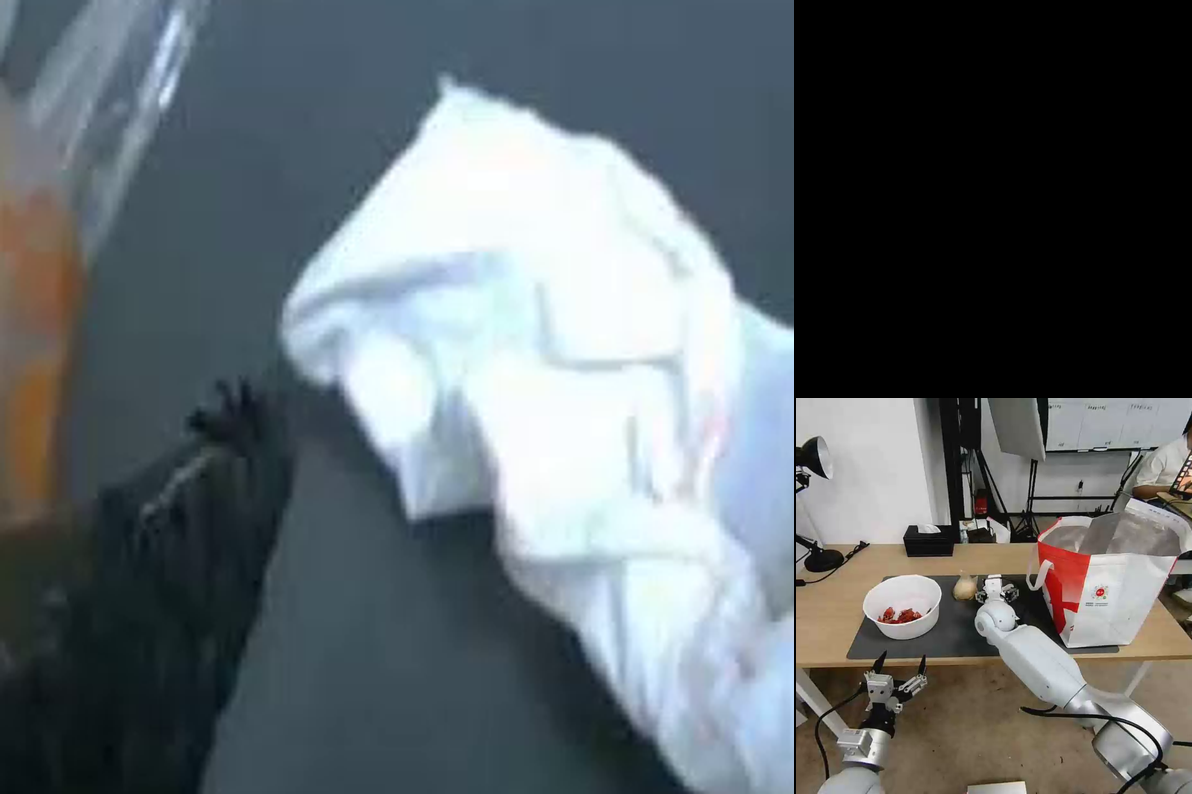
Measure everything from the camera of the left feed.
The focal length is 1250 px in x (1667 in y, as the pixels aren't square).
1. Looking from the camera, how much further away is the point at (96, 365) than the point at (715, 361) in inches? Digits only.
0.9
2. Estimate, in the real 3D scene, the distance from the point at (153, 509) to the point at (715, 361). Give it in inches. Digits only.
2.4
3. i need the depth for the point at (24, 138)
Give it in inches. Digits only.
5.6
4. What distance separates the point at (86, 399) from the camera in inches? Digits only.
6.1
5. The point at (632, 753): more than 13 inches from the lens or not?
No
